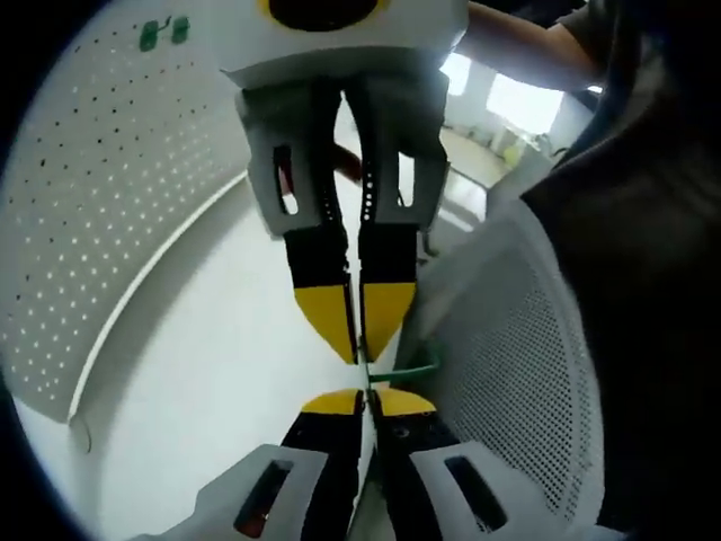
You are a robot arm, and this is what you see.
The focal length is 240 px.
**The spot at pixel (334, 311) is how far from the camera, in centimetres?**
9.4

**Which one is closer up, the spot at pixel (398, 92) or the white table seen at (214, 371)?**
spot at pixel (398, 92)

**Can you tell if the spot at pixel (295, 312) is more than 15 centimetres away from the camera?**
Yep.

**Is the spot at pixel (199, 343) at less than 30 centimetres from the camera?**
Yep.

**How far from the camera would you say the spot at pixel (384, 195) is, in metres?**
0.080

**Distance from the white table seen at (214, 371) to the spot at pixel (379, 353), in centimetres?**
19.5

